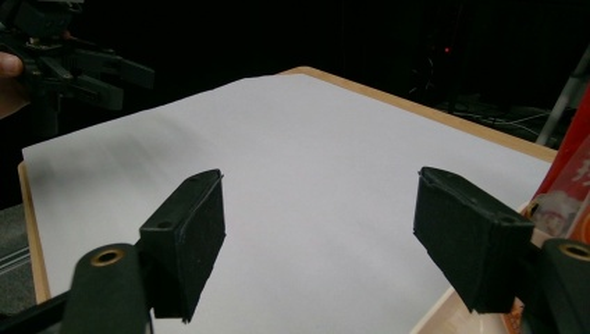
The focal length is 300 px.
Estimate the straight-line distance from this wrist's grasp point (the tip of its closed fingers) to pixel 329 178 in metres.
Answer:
0.256

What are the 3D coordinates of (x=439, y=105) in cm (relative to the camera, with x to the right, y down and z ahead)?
(92.7, -39.7, 193.4)

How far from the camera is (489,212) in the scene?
6.8cm

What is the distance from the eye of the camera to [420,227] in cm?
9.5

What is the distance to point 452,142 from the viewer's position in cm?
41.7

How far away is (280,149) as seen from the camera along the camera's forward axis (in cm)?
42.2

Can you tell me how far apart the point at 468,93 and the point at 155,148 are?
6.957 ft

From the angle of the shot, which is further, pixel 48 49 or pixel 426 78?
pixel 426 78

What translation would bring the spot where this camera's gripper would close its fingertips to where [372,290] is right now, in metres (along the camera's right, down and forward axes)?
(0.055, 0.095, 0.135)

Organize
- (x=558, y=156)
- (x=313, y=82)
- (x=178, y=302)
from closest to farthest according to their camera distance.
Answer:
(x=178, y=302) < (x=558, y=156) < (x=313, y=82)

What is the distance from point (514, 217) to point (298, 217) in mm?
259

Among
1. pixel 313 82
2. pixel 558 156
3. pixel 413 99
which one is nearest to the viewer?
pixel 558 156

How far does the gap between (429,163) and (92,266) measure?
386 mm

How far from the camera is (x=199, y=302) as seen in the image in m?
0.247

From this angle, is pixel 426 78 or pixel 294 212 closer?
pixel 294 212

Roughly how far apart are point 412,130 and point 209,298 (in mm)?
355

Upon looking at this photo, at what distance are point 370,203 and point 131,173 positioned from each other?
0.302 meters

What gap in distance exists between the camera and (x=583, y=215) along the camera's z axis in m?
0.165

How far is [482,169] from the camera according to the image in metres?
0.367

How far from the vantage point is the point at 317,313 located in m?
0.234

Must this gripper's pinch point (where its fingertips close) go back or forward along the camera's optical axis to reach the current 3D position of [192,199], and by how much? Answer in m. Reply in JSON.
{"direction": "back", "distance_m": 0.035}

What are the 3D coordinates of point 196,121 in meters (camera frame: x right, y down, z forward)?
(-0.160, -0.074, 0.497)

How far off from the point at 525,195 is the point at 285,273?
0.899ft

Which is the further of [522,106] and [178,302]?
[522,106]

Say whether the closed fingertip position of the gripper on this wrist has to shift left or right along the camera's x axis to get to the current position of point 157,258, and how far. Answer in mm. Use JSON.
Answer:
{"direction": "left", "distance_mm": 39}

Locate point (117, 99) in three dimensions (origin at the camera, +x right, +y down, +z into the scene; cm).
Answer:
(-17.7, -6.7, 30.0)

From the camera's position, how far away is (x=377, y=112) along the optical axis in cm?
49.9
